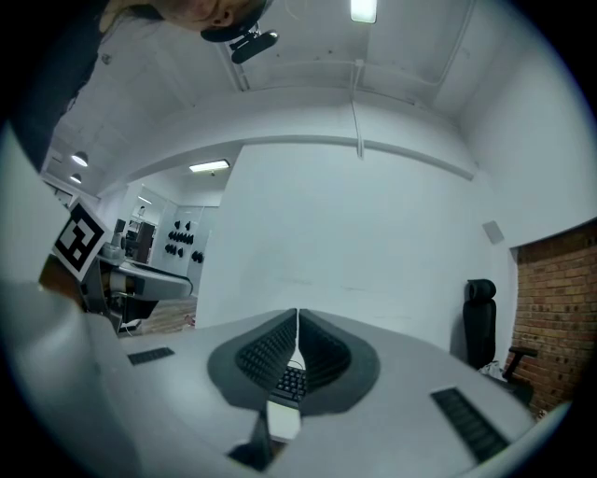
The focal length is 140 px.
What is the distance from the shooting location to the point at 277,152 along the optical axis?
41.30 inches

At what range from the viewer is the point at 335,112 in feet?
3.506

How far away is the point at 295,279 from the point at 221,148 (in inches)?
57.00

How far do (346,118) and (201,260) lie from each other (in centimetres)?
351.4

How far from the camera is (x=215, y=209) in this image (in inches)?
118.25

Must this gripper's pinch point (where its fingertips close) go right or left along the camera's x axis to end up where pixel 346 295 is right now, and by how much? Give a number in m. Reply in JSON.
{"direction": "right", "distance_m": 0.271}

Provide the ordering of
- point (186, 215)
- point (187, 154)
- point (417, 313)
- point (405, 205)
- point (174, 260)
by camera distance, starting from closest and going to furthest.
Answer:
1. point (417, 313)
2. point (405, 205)
3. point (187, 154)
4. point (174, 260)
5. point (186, 215)

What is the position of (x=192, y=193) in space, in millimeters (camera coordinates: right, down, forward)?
(-2855, -1201, 3117)

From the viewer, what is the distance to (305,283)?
30.96 inches

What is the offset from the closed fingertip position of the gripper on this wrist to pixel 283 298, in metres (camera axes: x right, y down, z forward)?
(-0.091, 0.293, 0.671)

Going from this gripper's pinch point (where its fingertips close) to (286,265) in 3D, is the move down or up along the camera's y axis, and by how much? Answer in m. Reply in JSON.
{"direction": "down", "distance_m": 0.107}

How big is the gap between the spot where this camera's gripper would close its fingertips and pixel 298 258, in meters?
0.723

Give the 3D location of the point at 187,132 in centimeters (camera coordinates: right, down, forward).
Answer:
(-150.8, -143.8, 131.5)

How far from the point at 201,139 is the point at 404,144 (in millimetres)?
2041

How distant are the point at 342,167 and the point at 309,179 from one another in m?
0.274

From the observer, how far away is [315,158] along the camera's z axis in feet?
3.267

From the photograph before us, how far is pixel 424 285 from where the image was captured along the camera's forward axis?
692mm

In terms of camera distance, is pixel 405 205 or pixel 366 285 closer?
pixel 366 285

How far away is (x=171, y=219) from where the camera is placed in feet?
10.614

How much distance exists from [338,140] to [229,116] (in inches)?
53.42

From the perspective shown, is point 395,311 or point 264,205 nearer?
point 395,311

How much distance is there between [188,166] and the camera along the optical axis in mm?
2861

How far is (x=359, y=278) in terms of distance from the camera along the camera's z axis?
2.485 ft

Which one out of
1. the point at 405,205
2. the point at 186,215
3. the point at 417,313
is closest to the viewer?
the point at 417,313

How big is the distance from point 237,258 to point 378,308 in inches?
36.05

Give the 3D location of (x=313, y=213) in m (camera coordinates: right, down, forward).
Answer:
(0.089, -0.163, 0.885)

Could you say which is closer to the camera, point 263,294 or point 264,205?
point 263,294
